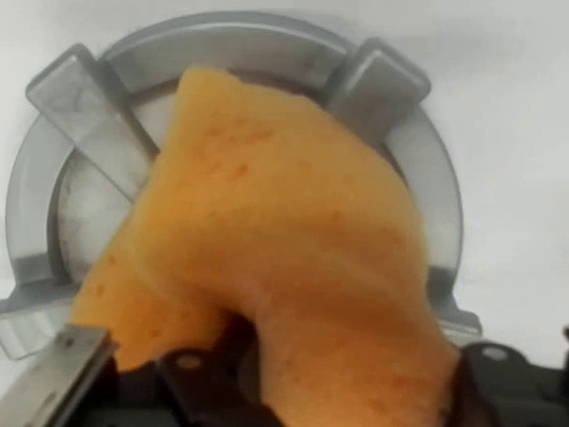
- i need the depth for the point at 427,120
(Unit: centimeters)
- Approximately 19.1 centimeters
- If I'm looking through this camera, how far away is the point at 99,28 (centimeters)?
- Approximately 18.2 centimeters
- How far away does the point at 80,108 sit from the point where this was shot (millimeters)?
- Approximately 164 millimeters
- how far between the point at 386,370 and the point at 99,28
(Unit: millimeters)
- Approximately 117 millimeters
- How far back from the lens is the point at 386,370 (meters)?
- Approximately 0.125 meters
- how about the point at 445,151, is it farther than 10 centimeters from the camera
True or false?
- True
